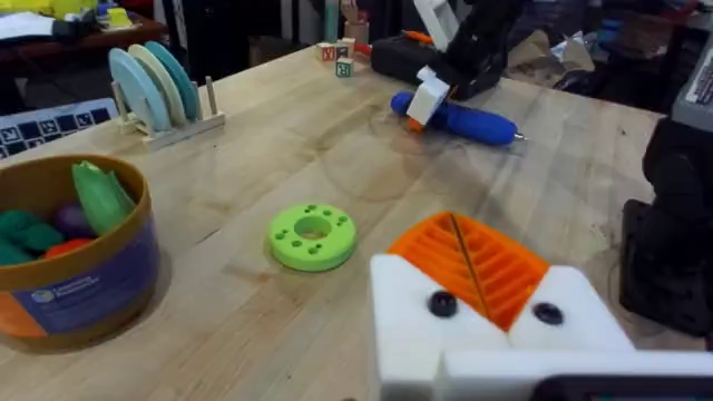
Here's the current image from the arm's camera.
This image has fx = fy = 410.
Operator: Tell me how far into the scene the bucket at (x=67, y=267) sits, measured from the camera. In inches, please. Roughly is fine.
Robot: 10in
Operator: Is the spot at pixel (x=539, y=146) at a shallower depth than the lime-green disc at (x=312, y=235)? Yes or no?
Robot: No
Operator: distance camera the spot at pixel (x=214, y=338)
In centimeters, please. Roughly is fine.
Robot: 32cm
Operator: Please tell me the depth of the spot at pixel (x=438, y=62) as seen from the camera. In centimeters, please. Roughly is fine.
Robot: 57cm
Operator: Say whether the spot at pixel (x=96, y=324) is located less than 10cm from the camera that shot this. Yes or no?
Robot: No
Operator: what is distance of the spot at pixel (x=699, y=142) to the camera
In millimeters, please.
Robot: 327mm
